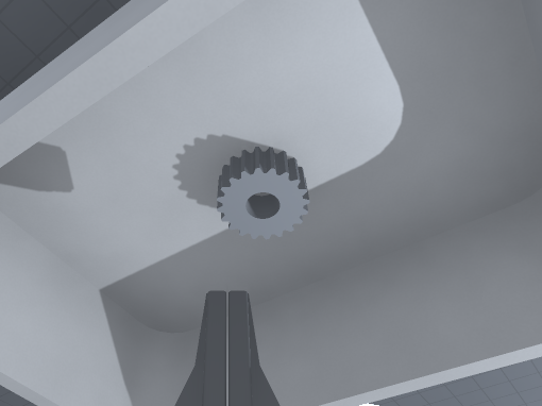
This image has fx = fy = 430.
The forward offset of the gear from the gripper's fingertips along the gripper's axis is 1.7 inches.
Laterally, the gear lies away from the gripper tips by 0.5 inches right.
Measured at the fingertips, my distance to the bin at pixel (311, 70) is 3.2 inches.
